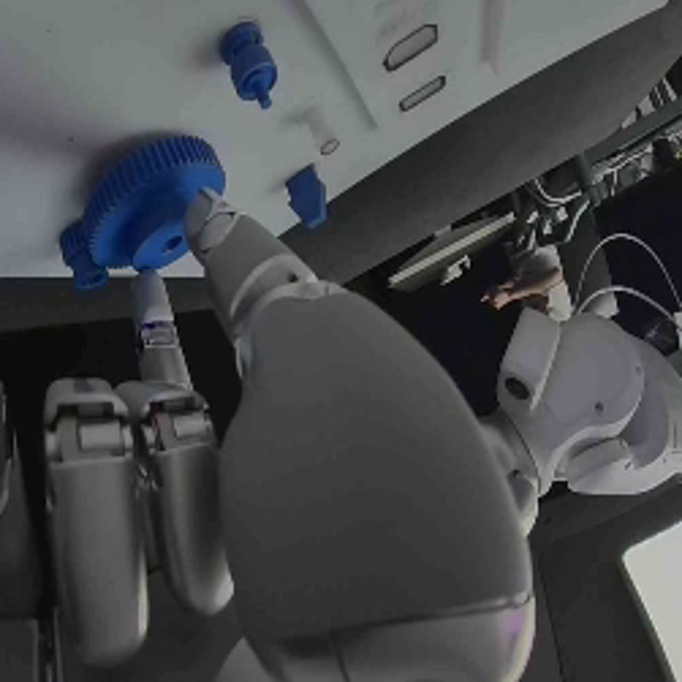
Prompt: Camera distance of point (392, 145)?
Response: I'd say 8.7 in.

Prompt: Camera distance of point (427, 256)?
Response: I'd say 65.3 in.

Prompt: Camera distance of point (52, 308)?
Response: I'd say 7.4 in.

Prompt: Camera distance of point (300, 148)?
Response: I'd say 6.9 in.

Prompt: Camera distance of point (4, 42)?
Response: I'd say 1.9 in.

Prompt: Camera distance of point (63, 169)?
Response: I'd say 3.8 in.

